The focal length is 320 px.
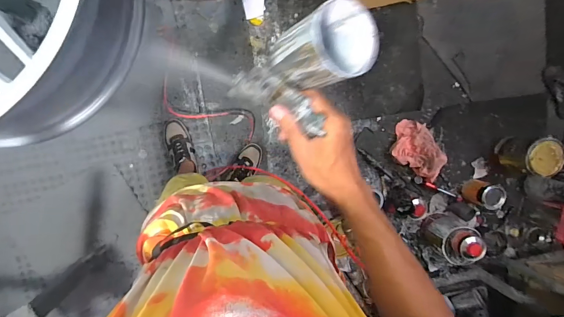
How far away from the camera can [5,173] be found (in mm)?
1263

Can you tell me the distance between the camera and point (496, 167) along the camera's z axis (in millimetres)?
1496

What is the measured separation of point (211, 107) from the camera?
137.6 centimetres

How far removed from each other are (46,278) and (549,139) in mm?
2143

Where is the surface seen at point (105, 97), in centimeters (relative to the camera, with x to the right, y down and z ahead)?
(-32.6, -11.2, 57.9)

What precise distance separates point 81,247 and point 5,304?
0.398m

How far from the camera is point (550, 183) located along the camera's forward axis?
1569 mm

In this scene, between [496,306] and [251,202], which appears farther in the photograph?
[496,306]

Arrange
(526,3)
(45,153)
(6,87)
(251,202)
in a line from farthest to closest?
1. (526,3)
2. (45,153)
3. (251,202)
4. (6,87)

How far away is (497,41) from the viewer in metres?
1.487

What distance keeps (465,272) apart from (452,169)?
46.7 centimetres

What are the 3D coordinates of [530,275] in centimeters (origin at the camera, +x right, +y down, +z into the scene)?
(102.5, 48.3, 136.6)

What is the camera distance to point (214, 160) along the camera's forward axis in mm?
1398

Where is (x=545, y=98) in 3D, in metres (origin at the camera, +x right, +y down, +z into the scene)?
(1.125, -0.255, 1.437)

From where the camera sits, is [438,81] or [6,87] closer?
[6,87]

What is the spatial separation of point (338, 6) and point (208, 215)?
39.6cm

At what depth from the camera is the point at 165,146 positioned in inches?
53.11

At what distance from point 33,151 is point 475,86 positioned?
195.1cm

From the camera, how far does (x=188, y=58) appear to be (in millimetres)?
1316

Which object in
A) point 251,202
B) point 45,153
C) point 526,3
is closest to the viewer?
point 251,202

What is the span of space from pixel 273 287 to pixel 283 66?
0.777ft

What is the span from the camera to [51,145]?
49.04 inches

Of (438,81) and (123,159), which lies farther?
(438,81)
